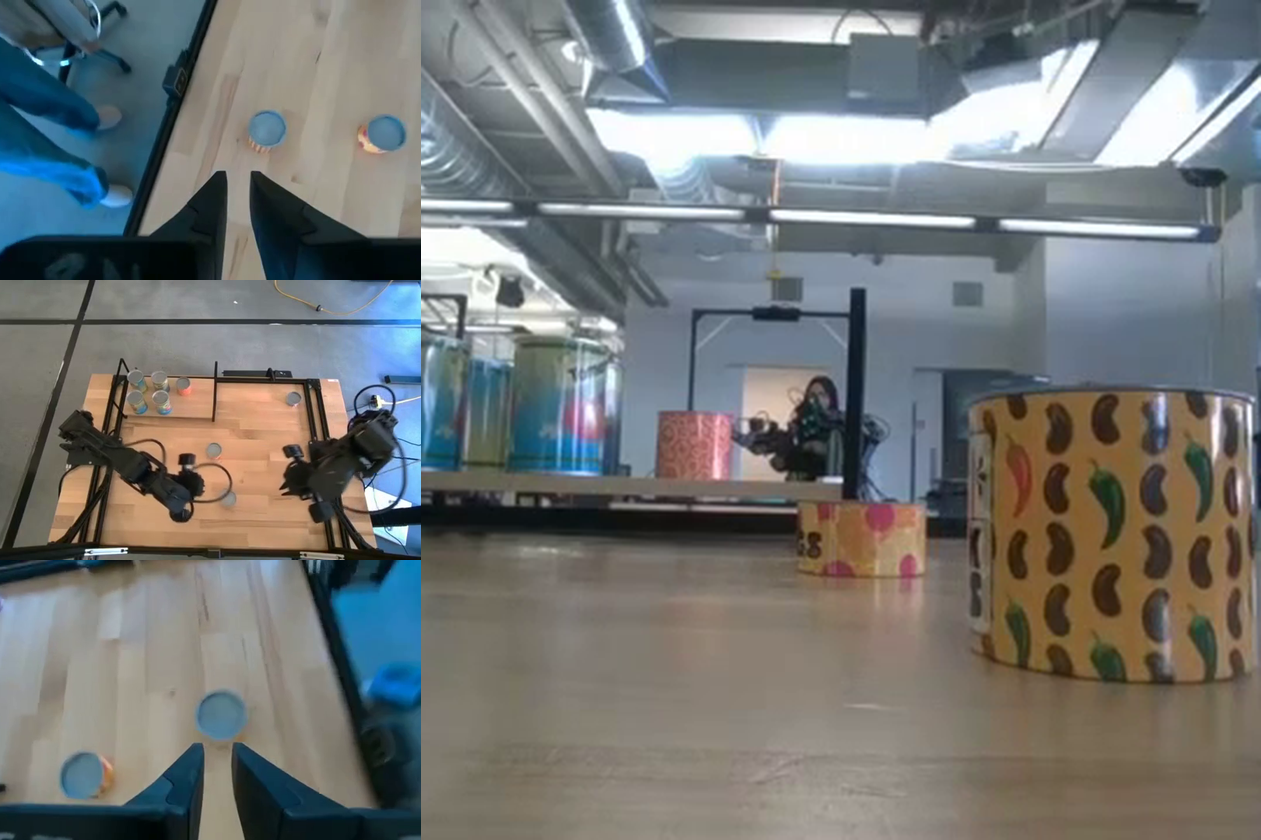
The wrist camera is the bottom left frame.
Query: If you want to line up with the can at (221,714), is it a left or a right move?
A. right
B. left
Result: A. right
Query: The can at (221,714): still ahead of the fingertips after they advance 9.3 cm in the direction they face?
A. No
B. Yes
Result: B. Yes
